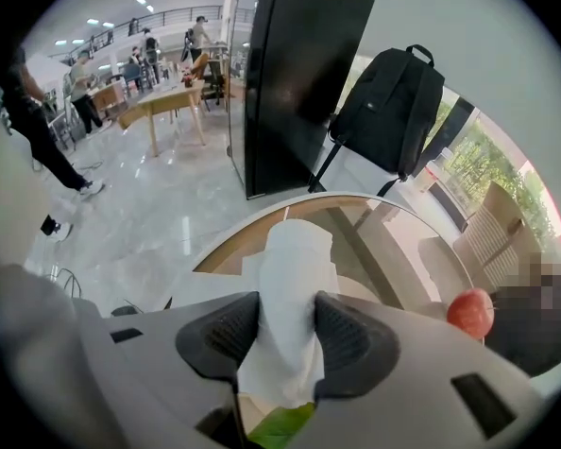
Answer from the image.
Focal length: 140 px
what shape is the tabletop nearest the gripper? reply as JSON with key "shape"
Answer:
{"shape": "round"}
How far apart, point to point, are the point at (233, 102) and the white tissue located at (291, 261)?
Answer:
About 822 mm apart.
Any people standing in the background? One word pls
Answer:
Yes
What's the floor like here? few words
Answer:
shiny, light-coloured floor
